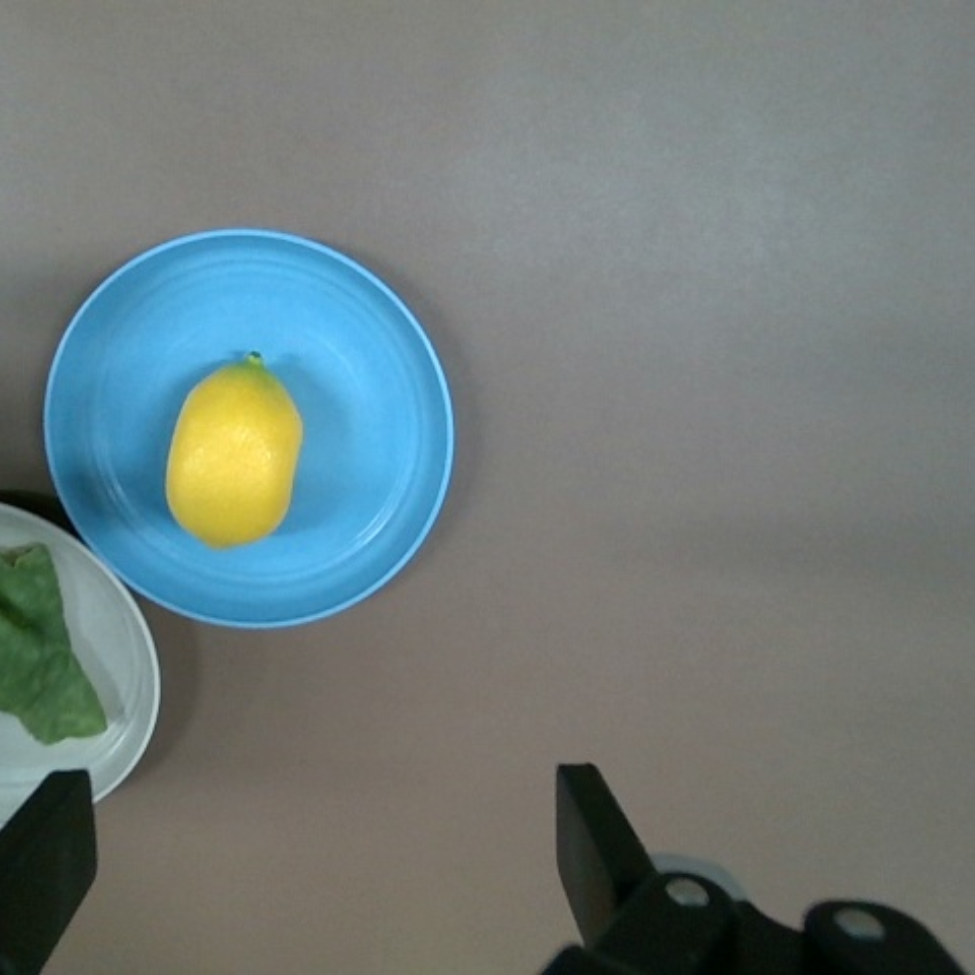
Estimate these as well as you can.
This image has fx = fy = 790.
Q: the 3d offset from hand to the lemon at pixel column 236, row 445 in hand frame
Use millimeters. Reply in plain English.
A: Roughly 49 mm left, 58 mm up and 189 mm forward.
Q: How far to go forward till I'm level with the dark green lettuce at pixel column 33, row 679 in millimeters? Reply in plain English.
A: 251 mm or so.
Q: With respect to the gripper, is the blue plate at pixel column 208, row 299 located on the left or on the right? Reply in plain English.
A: Left.
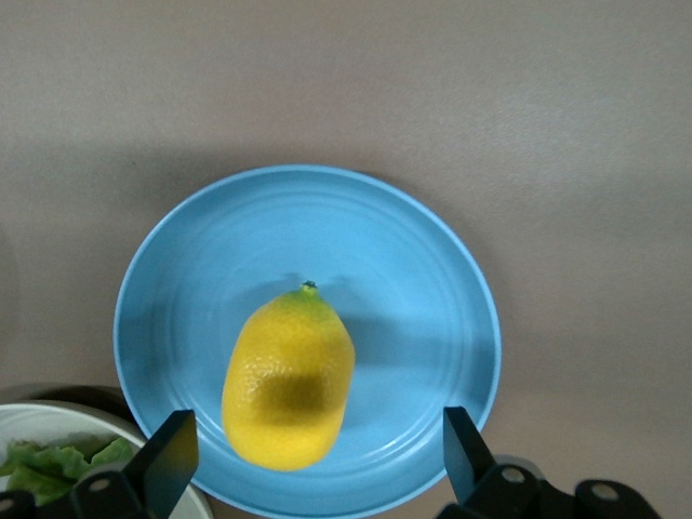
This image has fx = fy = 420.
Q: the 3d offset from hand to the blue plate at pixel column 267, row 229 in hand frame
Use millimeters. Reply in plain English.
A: Roughly 30 mm left, 69 mm up and 62 mm forward.
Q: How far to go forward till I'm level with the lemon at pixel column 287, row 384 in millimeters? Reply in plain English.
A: 13 mm or so.
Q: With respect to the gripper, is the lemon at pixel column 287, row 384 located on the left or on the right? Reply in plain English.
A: Left.
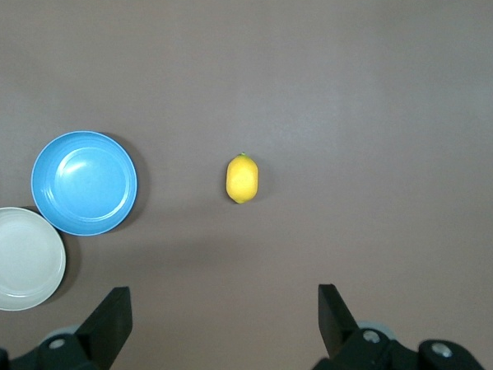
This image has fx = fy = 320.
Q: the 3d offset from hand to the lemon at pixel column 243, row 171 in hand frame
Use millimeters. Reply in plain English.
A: Roughly 9 mm right, 17 mm up and 401 mm forward.
